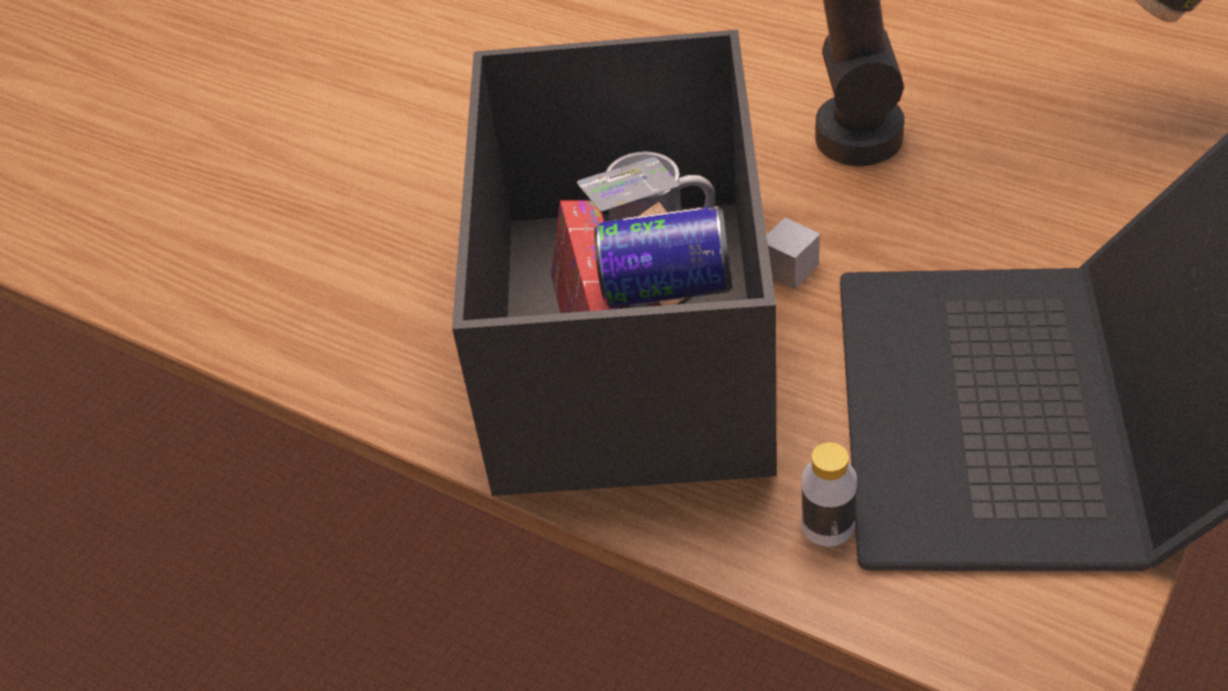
**Along the viewing direction, how far away is the card at pixel <627, 183>, in m? Answer in a sentence.**
The card at pixel <627, 183> sits 1.41m from the camera.

**How far from the camera would you say the spot at <817, 283> is, in m? Answer in a sentence.**
As far as I can tell, the spot at <817, 283> is 1.48m from the camera.

**Camera-to-bottle at pixel <828, 496> range, in m? Answer in a sentence.**
The camera sees the bottle at pixel <828, 496> at a depth of 1.21m.

